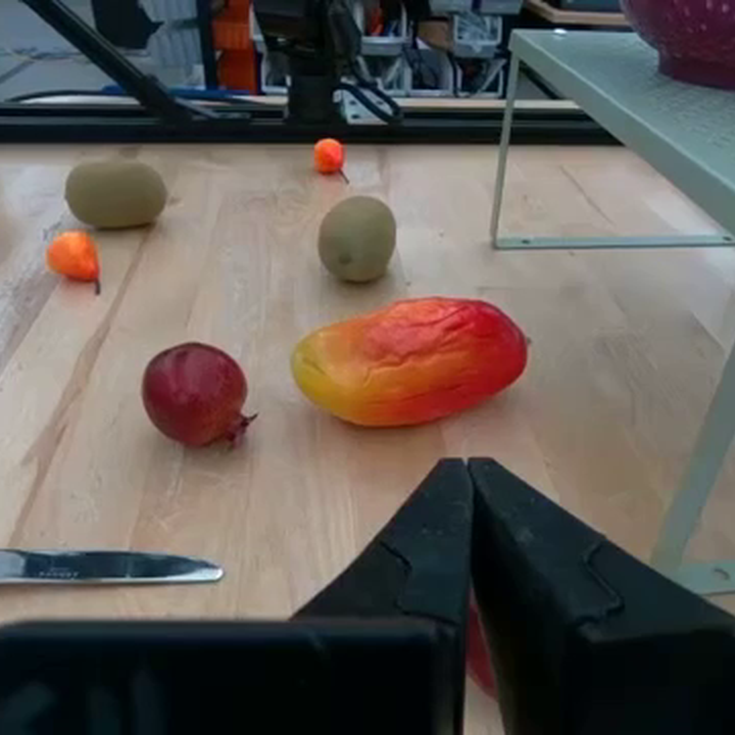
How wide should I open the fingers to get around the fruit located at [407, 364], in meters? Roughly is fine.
0.06 meters
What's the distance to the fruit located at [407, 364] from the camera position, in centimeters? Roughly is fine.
32 centimeters
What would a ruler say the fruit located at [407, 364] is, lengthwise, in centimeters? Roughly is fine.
11 centimeters
